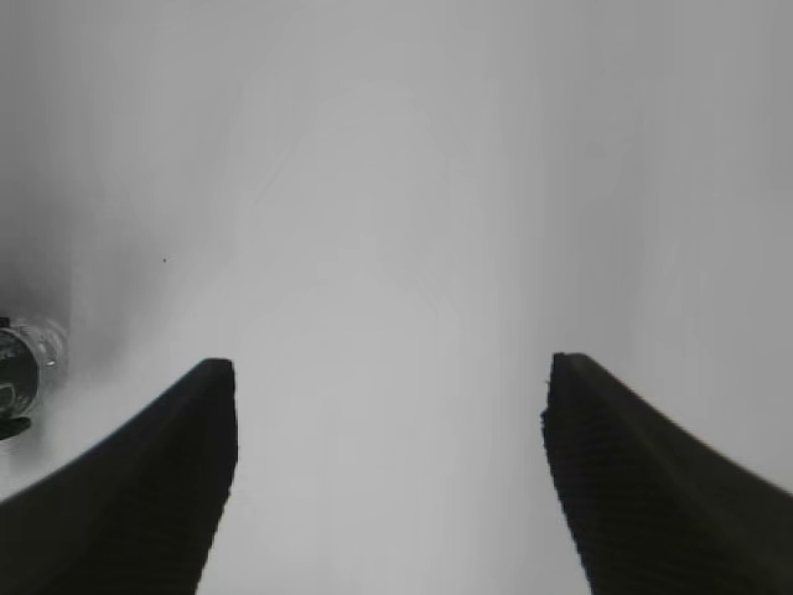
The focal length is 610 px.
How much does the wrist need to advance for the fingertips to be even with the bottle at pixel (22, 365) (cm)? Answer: 21.1
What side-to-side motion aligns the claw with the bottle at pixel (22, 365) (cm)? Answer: 21.4 to the left
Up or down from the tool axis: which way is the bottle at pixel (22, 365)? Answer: down
